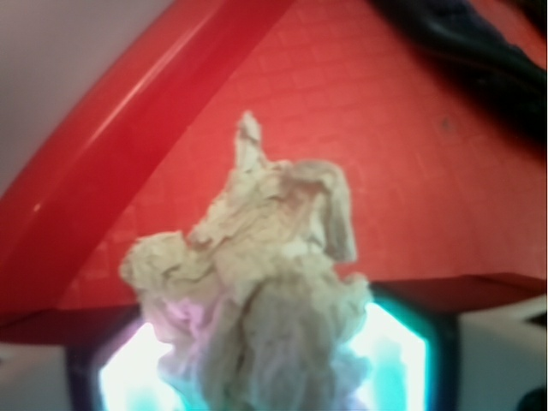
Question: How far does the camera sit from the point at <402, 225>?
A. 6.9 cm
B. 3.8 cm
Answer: A

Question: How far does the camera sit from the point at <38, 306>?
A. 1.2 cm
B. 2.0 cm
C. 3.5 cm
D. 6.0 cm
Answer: D

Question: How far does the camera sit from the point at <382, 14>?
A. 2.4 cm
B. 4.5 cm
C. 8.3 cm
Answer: C

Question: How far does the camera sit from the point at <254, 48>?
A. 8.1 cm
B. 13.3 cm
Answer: A

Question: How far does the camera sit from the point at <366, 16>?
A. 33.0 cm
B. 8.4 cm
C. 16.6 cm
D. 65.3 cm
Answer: B

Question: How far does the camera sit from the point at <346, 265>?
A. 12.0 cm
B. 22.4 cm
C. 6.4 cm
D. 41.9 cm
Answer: C

